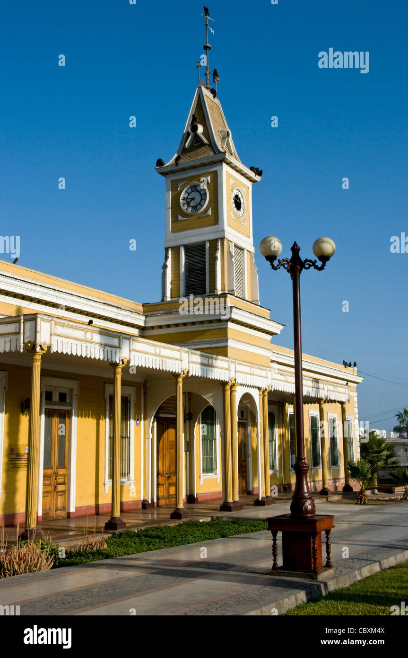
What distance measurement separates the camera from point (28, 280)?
570 inches

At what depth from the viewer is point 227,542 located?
1177cm

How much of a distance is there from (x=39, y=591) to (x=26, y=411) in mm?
7028

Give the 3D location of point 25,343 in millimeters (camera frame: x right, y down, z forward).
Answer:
(-3099, 258, 11219)

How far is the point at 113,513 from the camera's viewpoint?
13.1 meters

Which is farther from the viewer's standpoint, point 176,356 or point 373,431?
point 373,431

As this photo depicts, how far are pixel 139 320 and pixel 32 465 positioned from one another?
829cm

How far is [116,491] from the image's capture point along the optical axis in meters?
13.3

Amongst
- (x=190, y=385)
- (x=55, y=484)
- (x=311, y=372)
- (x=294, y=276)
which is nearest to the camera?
(x=294, y=276)

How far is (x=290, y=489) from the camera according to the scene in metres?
25.5

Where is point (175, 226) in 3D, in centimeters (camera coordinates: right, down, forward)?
(-95, -336, 2136)

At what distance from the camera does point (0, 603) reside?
266 inches

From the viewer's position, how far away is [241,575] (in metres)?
8.22

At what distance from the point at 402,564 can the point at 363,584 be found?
6.87 ft

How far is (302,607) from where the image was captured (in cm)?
670

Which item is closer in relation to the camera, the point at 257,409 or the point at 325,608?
the point at 325,608

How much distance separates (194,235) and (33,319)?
10.5m

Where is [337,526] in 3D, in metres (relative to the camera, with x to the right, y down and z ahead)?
(2.94, 4.34, 14.23)

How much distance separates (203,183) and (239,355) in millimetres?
6035

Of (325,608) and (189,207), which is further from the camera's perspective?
(189,207)

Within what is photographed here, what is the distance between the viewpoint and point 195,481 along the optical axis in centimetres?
1936

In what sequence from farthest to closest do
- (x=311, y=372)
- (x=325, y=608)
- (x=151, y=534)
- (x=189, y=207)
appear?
(x=311, y=372) > (x=189, y=207) > (x=151, y=534) > (x=325, y=608)
